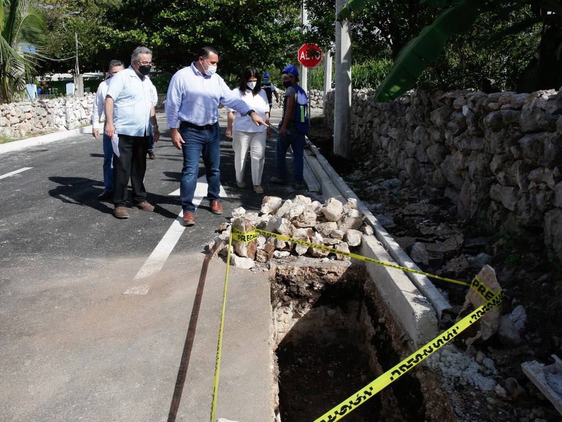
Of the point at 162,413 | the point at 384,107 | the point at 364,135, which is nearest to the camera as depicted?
the point at 162,413

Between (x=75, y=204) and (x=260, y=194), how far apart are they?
2.72 meters

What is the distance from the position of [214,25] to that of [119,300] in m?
24.3

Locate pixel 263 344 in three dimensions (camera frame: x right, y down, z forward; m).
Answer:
(-0.13, 0.95, 4.06)

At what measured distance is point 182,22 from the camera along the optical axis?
28.1 meters

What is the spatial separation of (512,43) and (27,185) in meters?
8.18

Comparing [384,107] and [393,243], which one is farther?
[384,107]

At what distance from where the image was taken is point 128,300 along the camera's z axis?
479cm

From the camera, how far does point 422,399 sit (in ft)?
13.1

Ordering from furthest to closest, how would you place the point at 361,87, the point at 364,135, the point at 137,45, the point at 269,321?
the point at 137,45
the point at 361,87
the point at 364,135
the point at 269,321

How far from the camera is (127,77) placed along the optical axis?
717cm

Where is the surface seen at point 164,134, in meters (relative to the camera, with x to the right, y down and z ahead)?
(-3.70, -2.43, 18.16)

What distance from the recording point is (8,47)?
1631 cm

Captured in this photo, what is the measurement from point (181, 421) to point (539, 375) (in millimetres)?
2089

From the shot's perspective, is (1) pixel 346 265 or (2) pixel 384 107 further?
(2) pixel 384 107

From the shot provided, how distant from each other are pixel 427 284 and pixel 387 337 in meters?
0.65

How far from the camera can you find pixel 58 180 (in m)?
9.87

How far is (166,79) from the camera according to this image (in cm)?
3631

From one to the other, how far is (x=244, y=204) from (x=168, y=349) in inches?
176

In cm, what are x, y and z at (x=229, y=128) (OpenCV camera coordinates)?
(-81, -129, 894)

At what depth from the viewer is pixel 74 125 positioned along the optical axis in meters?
20.3

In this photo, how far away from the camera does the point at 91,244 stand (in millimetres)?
6341

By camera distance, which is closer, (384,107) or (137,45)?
(384,107)
